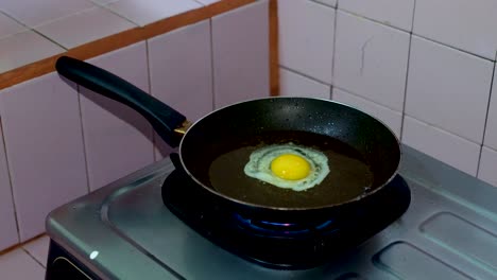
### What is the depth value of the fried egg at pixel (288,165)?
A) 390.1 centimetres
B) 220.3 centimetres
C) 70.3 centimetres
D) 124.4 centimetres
D) 124.4 centimetres

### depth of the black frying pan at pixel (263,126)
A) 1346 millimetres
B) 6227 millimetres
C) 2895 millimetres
A) 1346 millimetres

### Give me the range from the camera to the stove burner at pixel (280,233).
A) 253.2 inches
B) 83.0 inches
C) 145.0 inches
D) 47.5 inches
D) 47.5 inches

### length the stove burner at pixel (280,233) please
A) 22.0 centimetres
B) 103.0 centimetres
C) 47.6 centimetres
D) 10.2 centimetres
A) 22.0 centimetres

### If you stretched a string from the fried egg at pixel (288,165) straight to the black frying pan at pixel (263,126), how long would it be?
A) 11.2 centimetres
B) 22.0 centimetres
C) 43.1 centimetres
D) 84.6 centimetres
A) 11.2 centimetres

